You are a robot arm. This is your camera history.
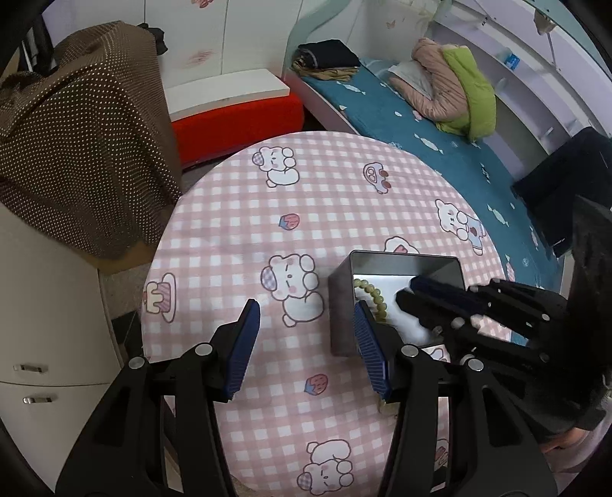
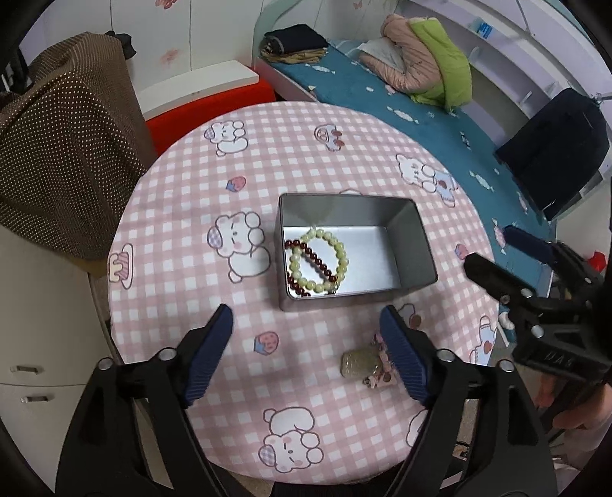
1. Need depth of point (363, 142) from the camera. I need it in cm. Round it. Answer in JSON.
{"result_cm": 35}
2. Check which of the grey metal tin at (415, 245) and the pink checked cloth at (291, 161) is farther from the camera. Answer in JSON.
{"result": "pink checked cloth"}
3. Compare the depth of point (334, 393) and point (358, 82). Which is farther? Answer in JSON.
{"result": "point (358, 82)"}
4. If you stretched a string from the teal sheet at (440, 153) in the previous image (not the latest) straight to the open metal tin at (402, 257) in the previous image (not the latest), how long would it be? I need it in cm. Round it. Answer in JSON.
{"result_cm": 102}
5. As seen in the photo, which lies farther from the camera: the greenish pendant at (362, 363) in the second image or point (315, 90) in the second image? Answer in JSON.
{"result": "point (315, 90) in the second image"}
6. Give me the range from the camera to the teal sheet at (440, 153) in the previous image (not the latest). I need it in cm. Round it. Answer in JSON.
{"result_cm": 94}
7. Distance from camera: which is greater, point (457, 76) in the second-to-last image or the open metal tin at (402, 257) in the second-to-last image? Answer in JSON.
{"result": "point (457, 76) in the second-to-last image"}
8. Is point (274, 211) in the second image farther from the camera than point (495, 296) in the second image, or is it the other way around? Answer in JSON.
{"result": "point (274, 211) in the second image"}
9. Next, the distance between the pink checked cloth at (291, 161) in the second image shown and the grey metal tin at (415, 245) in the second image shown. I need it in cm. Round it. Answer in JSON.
{"result_cm": 19}
